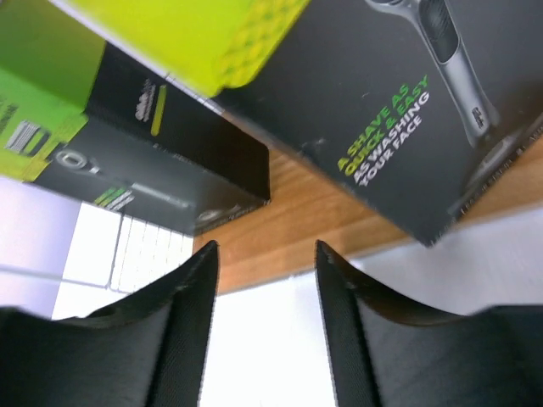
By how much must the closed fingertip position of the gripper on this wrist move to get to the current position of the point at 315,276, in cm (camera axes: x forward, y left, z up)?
(7.1, -3.2, -2.7)

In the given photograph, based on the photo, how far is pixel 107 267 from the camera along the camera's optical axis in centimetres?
45.5

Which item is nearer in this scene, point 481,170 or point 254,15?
point 254,15

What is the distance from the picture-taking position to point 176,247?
11.65 inches

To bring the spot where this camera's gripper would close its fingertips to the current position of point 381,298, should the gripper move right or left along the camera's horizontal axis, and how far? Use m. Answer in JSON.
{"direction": "right", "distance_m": 0.031}

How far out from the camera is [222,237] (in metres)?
0.279

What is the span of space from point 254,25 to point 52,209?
71.5 cm

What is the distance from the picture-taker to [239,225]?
268 mm

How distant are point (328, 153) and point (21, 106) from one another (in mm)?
155

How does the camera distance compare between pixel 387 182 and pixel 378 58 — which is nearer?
pixel 378 58

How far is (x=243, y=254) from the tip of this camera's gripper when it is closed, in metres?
0.109

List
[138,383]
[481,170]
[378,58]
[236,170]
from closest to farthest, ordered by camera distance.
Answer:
[138,383] < [378,58] < [481,170] < [236,170]

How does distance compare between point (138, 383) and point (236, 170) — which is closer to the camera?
point (138, 383)

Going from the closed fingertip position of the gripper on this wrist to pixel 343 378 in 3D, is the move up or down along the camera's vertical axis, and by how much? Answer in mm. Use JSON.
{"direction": "down", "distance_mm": 32}

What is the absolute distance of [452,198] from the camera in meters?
0.143

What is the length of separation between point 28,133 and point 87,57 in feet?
0.170

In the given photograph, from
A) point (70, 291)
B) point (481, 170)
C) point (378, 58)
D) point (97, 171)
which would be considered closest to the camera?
point (378, 58)

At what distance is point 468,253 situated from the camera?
0.163 meters

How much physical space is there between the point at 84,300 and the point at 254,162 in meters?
0.376

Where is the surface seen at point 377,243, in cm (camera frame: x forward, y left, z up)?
(18.5, -6.0, -2.2)

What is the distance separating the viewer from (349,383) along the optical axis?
92 mm

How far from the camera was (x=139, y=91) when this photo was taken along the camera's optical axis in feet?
0.621

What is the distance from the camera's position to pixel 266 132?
0.267 feet

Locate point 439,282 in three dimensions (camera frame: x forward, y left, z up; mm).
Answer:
(168, -87, -40)

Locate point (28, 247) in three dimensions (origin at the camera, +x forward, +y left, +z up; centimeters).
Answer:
(59.1, 43.6, -7.8)

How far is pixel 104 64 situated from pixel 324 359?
208 millimetres

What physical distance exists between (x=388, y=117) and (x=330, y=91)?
2.4 cm
